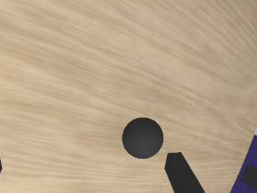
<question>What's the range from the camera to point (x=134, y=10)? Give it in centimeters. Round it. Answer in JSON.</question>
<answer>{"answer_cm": 32}</answer>
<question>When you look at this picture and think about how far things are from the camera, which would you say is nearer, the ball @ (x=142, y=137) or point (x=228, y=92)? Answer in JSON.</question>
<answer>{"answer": "ball @ (x=142, y=137)"}</answer>
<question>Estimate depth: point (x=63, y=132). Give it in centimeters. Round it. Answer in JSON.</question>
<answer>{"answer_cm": 30}</answer>
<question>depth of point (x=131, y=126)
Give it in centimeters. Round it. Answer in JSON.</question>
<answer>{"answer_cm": 33}</answer>
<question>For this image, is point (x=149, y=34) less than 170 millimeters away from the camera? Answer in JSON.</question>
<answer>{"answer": false}</answer>
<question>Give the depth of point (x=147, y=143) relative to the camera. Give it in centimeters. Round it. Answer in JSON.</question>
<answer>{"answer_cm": 32}</answer>
